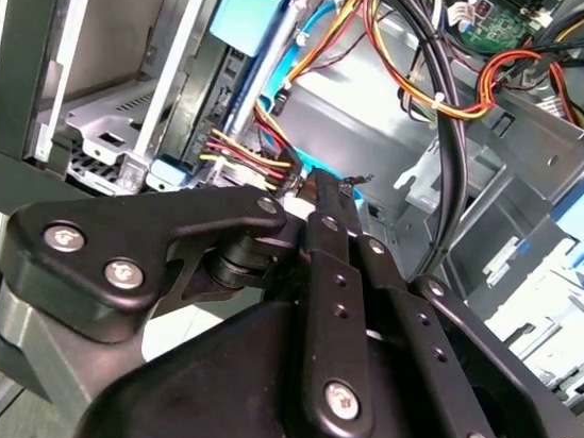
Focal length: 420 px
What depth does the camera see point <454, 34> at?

29.0 centimetres

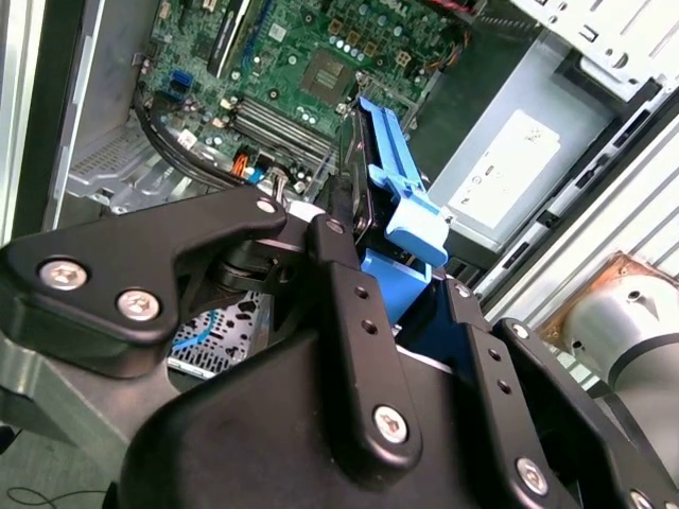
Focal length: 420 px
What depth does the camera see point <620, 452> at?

8.6 centimetres

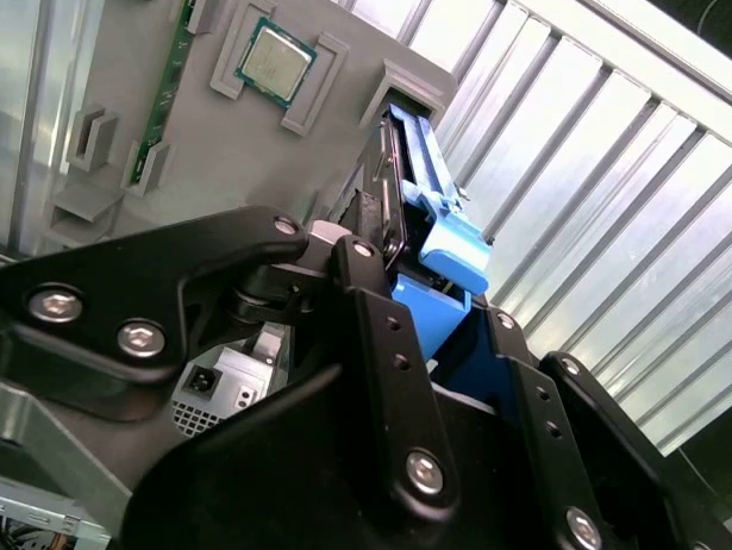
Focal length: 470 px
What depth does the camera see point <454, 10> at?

27.6 centimetres

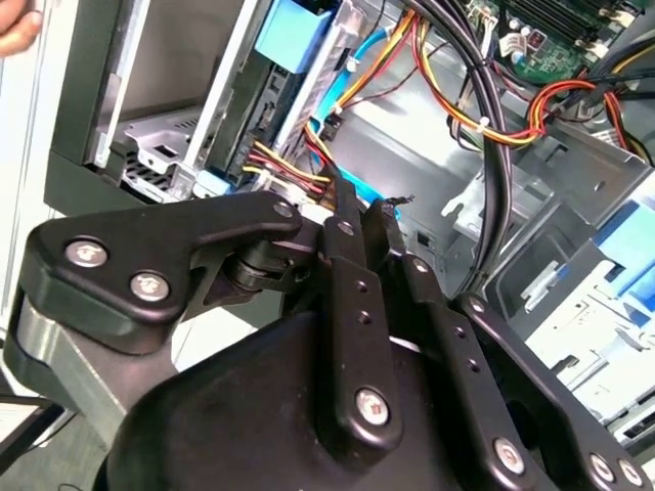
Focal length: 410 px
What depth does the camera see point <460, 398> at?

7.5 centimetres

